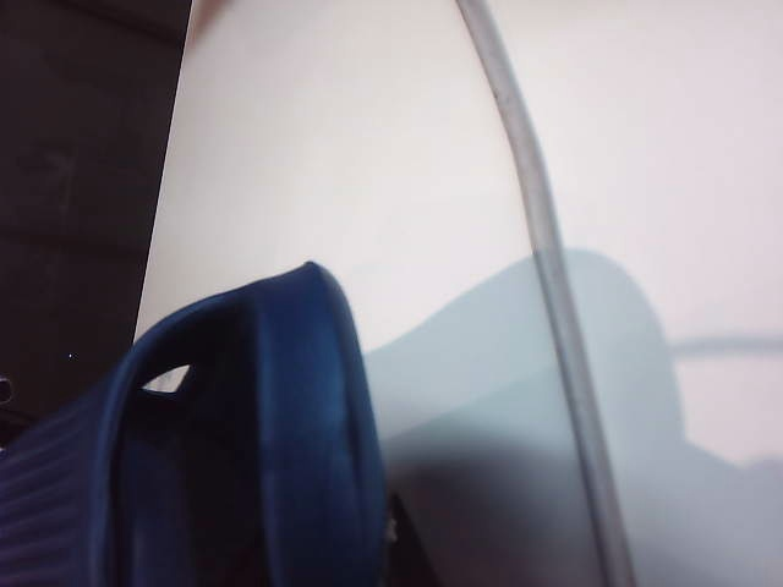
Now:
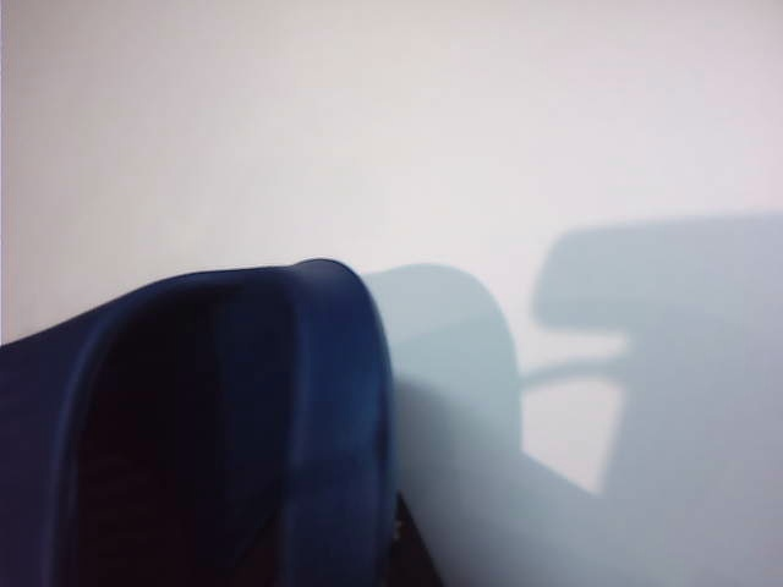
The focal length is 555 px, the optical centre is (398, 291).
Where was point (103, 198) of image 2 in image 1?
[228, 281]
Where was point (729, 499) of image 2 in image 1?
[445, 362]
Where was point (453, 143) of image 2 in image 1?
[358, 210]
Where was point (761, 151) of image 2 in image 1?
[452, 188]
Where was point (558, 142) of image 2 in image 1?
[392, 200]
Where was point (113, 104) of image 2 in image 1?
[229, 221]
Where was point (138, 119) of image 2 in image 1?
[240, 227]
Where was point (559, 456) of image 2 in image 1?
[396, 363]
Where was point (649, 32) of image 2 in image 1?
[419, 134]
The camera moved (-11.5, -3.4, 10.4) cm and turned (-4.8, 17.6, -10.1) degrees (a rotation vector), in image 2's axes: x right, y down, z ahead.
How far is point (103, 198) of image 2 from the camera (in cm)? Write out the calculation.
In image 1: (228, 281)
Lens distortion: small
With the camera's turn undone = (228, 281) rotated by (4.8, -17.6, 10.1) degrees = (23, 177)
Disparity in x = 23 - 103 = -80 px
Pixels from centre = 23 - 398 = -375 px
Depth = (focal length * move right - pixels from centre * move ahead) / disparity = (555 * (-11.5) - (-375) * 10.4) / (-80) = (-6382.5 - (-3900)) / (-80) = -2482.5 / (-80) = 31.0 cm
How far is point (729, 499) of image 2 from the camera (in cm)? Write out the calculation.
In image 1: (445, 362)
Lens distortion: small
With the camera's turn undone = (445, 362) rotated by (4.8, -17.6, 10.1) degrees = (264, 308)
Disparity in x = 264 - 729 = -465 px
Pixels from centre = 264 - 398 = -134 px
Depth = (focal length * move right - pixels from centre * move ahead) / disparity = (555 * (-11.5) - (-134) * 10.4) / (-465) = (-6382.5 - (-1393.6)) / (-465) = -4988.9 / (-465) = 10.7 cm
